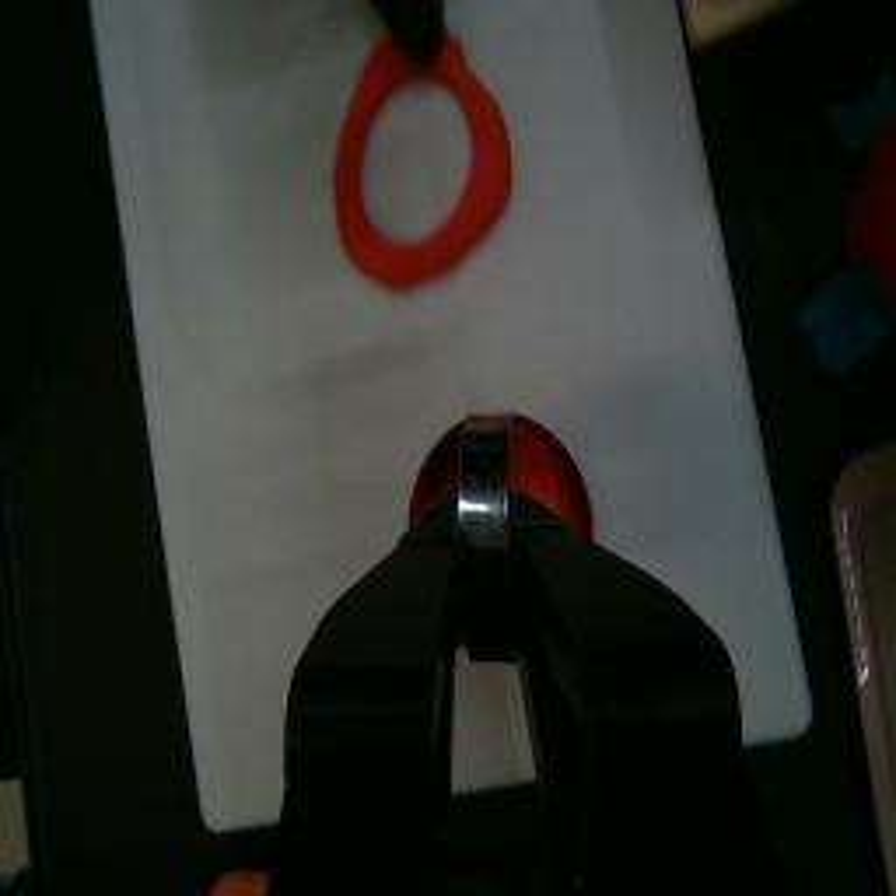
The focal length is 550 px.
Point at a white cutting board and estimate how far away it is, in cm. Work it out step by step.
Pixel: (295, 404)
Edge pixels: (150, 416), (736, 334)
Apparent size = √((736 - 150)² + (416 - 334)²) = 592 px
Real size ≈ 29.6 cm
Distance = focal length · real size / apparent size = 550 · 29.6 / 592 = 27.5 cm
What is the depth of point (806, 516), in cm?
22.6
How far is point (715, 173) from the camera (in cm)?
24.1
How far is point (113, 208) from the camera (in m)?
0.314
